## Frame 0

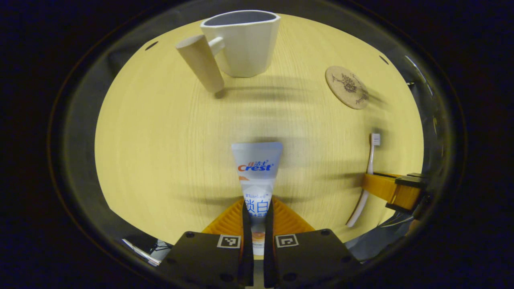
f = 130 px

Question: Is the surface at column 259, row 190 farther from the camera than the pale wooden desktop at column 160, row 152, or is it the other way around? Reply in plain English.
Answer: It's the pale wooden desktop at column 160, row 152.

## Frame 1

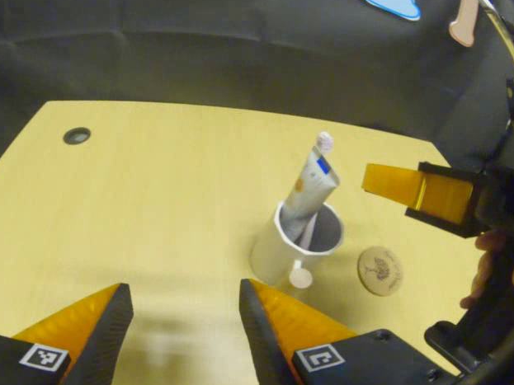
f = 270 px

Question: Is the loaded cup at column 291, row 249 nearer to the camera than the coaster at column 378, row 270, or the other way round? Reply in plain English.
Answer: Pretty sure it's the loaded cup.

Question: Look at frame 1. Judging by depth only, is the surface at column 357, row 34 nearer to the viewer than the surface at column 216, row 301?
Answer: no

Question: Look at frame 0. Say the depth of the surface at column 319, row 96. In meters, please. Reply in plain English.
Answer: It's 0.160 meters away.

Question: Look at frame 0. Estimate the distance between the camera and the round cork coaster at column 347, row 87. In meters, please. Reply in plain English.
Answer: That's 0.158 meters.

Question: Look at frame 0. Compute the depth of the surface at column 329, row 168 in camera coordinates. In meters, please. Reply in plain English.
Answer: 0.156 meters from the camera.

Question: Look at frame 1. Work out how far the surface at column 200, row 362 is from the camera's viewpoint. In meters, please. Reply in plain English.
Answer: It's 0.230 meters away.

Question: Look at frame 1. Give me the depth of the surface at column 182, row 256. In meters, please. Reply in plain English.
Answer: The camera is 0.319 meters from the surface at column 182, row 256.

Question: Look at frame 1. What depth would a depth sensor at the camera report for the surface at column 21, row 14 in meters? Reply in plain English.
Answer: I'd estimate 0.279 meters.

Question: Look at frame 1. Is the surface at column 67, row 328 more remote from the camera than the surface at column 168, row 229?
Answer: no

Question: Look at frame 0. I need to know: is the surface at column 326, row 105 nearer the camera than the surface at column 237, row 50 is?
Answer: no

